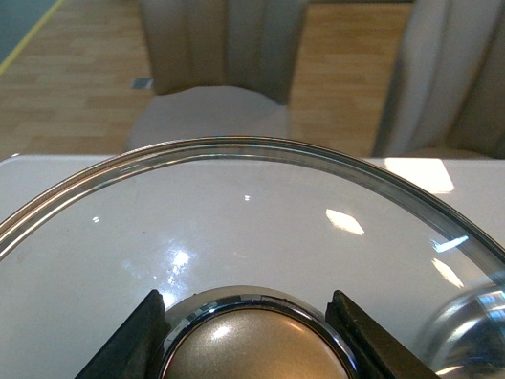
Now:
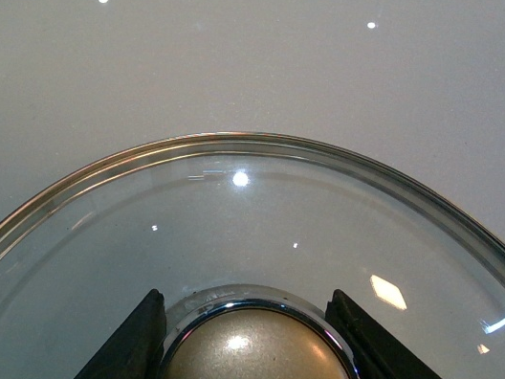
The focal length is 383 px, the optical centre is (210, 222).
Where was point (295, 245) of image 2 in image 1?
out of view
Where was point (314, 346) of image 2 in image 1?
moved
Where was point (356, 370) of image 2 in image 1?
on the gripper
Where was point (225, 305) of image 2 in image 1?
moved
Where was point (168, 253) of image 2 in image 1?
out of view
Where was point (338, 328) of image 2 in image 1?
on the gripper
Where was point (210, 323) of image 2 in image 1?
moved
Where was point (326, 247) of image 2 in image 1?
out of view
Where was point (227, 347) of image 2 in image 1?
moved
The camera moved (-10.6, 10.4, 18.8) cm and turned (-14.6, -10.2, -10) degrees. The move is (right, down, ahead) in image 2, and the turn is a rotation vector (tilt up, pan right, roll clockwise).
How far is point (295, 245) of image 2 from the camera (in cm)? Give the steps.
Same point in image 1: out of view, so can't triangulate
Depth by eye: about 16.3 cm
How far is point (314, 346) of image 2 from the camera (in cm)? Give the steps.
Same point in image 1: it moved, so can't triangulate
Depth by eye: about 7.7 cm
